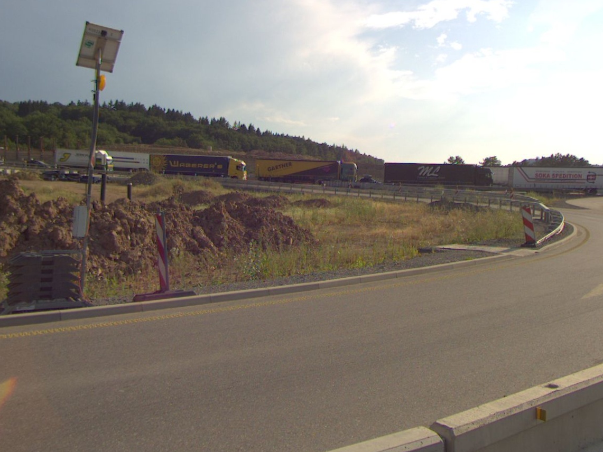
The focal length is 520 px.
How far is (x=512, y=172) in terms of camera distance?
80244mm

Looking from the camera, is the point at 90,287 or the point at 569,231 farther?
the point at 569,231

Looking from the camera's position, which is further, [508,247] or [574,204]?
[574,204]

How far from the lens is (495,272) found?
1033 cm

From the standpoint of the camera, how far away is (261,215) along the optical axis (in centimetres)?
1702

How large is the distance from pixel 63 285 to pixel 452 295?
216 inches

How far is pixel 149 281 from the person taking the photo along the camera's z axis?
28.1 ft

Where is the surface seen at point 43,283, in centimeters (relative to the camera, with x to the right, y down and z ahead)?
(-332, 71, 663)

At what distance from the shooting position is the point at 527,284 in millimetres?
8992

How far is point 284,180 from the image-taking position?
2825 inches

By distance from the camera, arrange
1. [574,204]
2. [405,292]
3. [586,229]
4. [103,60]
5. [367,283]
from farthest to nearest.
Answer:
[574,204] > [586,229] > [367,283] > [405,292] > [103,60]

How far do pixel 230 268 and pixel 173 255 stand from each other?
1.30 meters

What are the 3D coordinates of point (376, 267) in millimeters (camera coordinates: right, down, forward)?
(1523, 799, 10717)

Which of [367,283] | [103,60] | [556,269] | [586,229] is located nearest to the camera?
[103,60]

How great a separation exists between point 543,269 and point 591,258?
9.71ft

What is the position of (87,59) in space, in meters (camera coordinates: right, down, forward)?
(-3.04, -2.28, 7.20)

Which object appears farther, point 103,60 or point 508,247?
point 508,247

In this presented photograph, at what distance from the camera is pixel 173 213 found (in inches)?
578

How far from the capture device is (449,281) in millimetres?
9294

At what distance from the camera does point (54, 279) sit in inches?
262

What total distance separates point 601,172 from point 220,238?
79107 millimetres

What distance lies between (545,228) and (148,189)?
4141 centimetres

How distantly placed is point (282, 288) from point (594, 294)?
15.8ft
